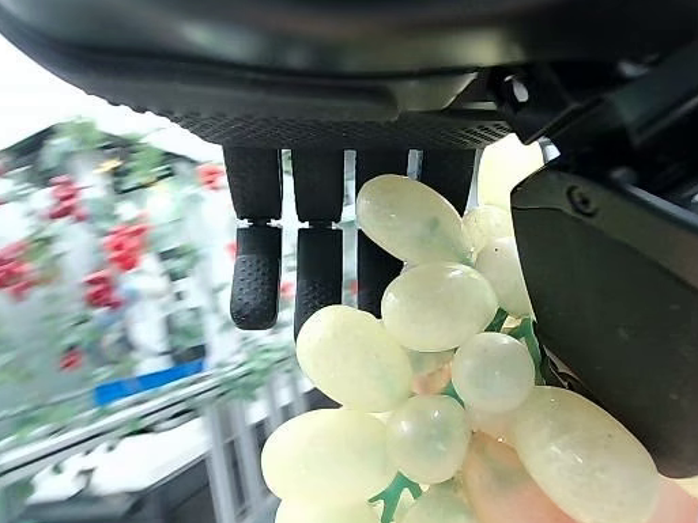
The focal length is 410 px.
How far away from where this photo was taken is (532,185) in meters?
0.07

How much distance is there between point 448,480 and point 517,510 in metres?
0.01

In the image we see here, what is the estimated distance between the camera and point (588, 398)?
0.260ft

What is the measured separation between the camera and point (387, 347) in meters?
0.09

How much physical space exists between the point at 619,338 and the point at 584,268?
0.01 m

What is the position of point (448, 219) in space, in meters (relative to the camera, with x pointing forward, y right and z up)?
(0.110, 0.026, 0.011)

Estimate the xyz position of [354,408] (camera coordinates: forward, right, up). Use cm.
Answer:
(9.2, 0.1, -3.3)

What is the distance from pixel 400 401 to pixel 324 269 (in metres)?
0.07

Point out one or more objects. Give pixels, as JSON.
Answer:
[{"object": "green grapes", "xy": [430, 447]}]

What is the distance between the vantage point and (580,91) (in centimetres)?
5.3

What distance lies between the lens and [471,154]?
11.6 centimetres

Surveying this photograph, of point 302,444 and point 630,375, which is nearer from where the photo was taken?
point 630,375

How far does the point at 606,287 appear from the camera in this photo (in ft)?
0.21

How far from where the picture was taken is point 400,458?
84 mm

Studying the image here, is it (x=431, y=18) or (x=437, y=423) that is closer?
(x=431, y=18)

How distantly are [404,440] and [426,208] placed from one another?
5.7 cm

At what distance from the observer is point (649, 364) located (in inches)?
2.50

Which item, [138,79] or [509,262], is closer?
[138,79]
